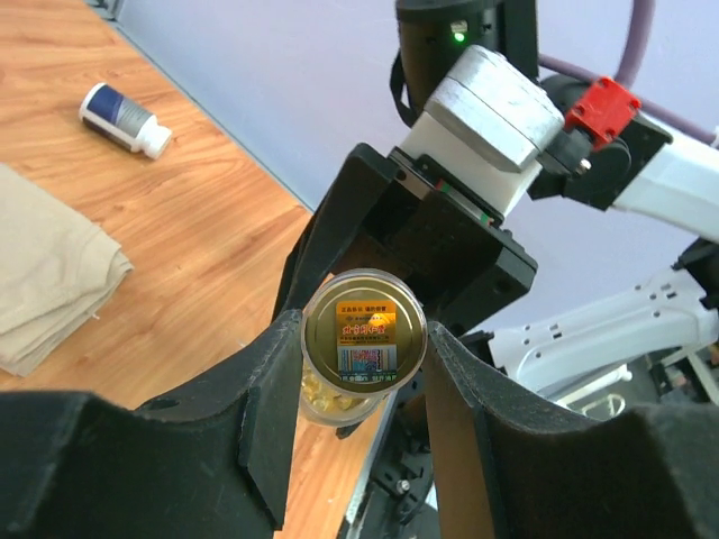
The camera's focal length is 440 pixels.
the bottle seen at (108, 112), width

49 mm

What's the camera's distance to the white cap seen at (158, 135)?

509 mm

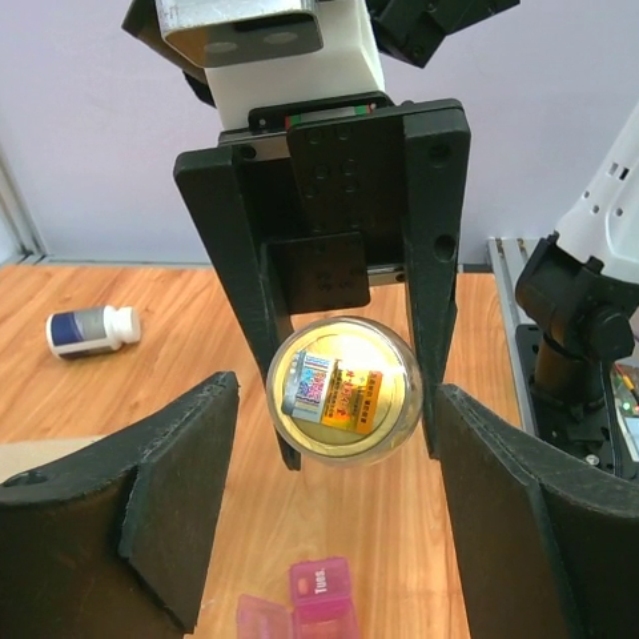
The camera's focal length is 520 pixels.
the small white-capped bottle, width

48 mm

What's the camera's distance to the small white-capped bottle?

553 mm

